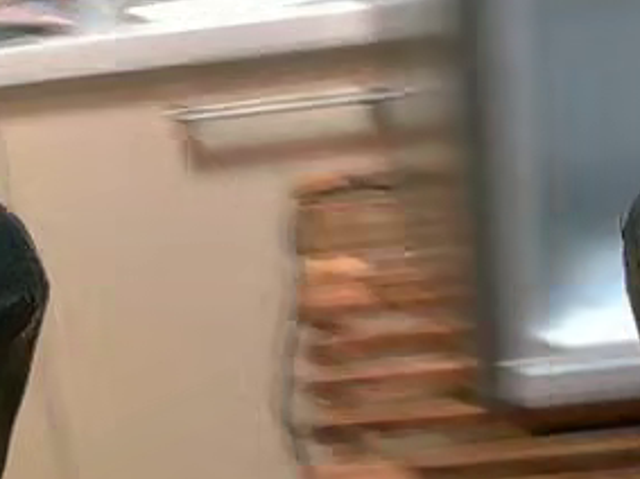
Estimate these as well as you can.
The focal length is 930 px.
Query: How far back from the lens is pixel (x=132, y=50)? In cm, please. Roughly is fine.
Result: 86 cm
Query: Is it the case that pixel (x=59, y=5) is closer to the camera than pixel (x=193, y=211)?
Result: no
Query: Am I right that pixel (x=353, y=89) is closer to the camera than pixel (x=503, y=229), or not?
Result: no
Query: depth of pixel (x=482, y=186)
In cm, please. Roughly is fine.
Result: 46 cm
Query: From where this photo was taken, how far away is pixel (x=281, y=136)? In cm, please. Roughly is fine.
Result: 90 cm
